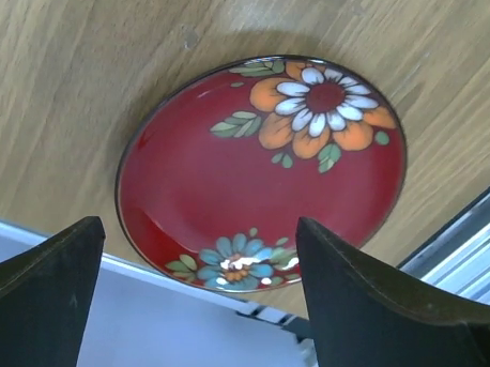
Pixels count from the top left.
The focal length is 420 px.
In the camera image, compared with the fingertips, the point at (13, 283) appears lower.
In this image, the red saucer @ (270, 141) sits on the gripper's right.
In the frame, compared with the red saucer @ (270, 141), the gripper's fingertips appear lower.
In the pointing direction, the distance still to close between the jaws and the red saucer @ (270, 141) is 7 centimeters.
